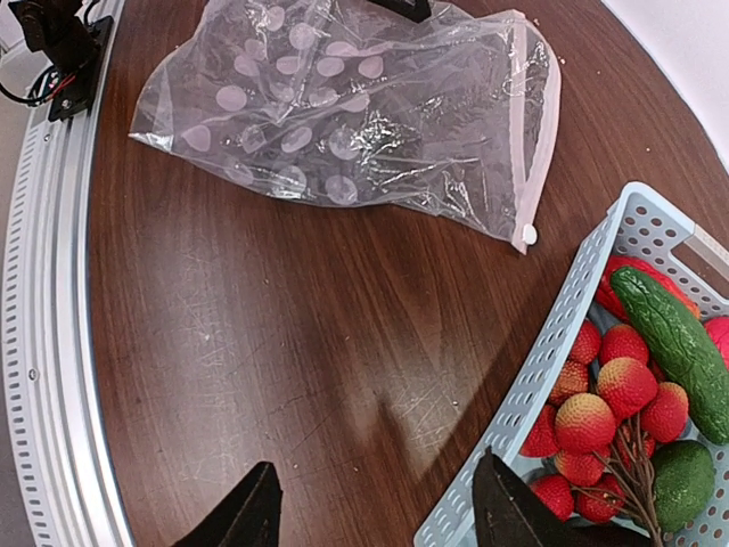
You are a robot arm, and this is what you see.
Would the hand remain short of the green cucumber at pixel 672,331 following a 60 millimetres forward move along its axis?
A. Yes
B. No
A. Yes
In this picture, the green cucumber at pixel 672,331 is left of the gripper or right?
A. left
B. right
B. right
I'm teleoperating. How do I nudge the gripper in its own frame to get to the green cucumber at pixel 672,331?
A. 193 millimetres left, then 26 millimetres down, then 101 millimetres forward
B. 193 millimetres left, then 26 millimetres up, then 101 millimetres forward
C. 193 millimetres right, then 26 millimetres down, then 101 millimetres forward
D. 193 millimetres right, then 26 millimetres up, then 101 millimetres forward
C. 193 millimetres right, then 26 millimetres down, then 101 millimetres forward
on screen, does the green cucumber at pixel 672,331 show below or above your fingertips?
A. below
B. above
B. above
